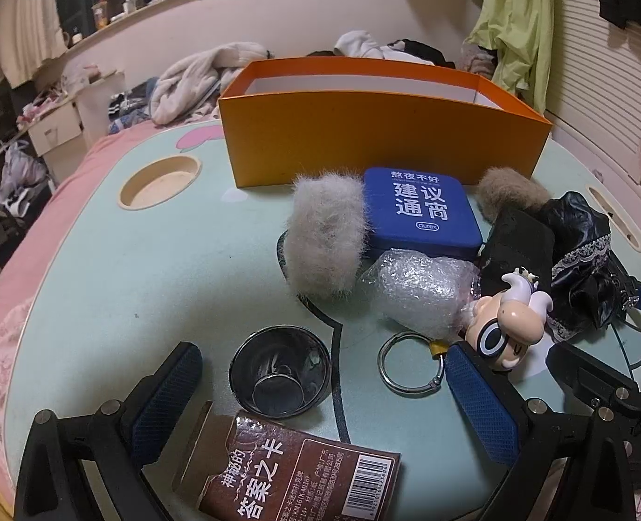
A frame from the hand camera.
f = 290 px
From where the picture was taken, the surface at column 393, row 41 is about 38.8 inches away.
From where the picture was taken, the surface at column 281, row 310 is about 5.1 inches away.
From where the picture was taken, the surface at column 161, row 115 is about 34.6 inches away.
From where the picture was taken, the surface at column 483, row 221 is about 6.6 inches away.
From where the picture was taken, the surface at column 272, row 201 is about 7.1 inches away.
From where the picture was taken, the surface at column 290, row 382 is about 3.7 inches away.
